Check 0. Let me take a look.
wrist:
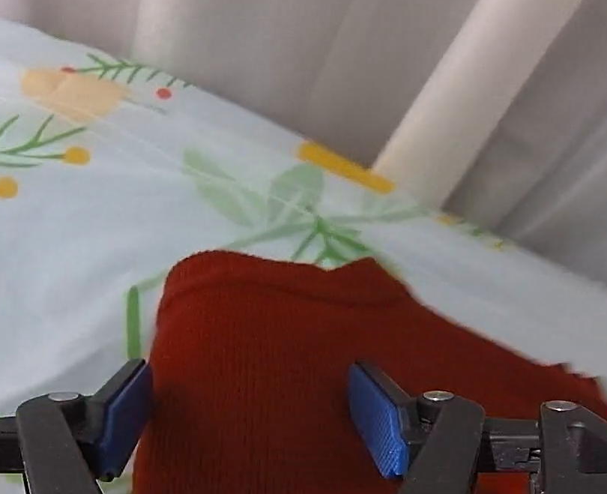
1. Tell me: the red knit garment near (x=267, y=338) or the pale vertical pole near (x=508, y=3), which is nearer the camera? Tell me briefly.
Should be the red knit garment.
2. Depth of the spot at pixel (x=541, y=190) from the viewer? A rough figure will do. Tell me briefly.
About 38 centimeters from the camera.
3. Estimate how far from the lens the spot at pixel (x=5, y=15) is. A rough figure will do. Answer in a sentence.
The camera is 36 centimeters from the spot at pixel (x=5, y=15).
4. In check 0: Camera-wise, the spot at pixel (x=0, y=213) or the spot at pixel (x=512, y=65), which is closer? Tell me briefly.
Going with the spot at pixel (x=0, y=213).
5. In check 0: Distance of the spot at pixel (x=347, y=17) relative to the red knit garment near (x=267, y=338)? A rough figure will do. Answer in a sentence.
My estimate is 22 centimeters.
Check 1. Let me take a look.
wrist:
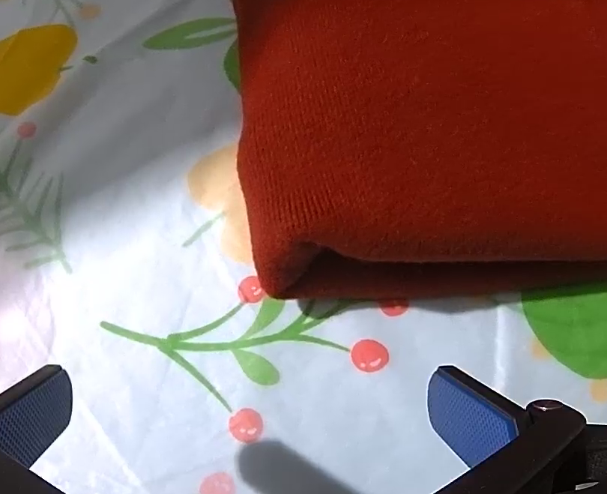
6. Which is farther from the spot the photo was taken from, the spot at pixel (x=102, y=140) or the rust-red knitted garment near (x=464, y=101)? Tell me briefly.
Farther: the spot at pixel (x=102, y=140)
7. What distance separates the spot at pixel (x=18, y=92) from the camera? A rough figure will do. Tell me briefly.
Maybe 28 centimeters.
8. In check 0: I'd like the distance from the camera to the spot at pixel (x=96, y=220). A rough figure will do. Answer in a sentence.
I'd estimate 25 centimeters.
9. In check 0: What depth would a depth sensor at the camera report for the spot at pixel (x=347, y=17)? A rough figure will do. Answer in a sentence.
Its depth is about 32 centimeters.
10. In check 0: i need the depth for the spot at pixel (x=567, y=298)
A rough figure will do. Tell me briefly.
32 centimeters from the camera.
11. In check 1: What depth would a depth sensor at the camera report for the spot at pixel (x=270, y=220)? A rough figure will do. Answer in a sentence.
I'd say 19 centimeters.
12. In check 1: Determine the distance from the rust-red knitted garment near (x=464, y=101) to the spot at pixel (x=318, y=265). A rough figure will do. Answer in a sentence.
That's roughly 9 centimeters.
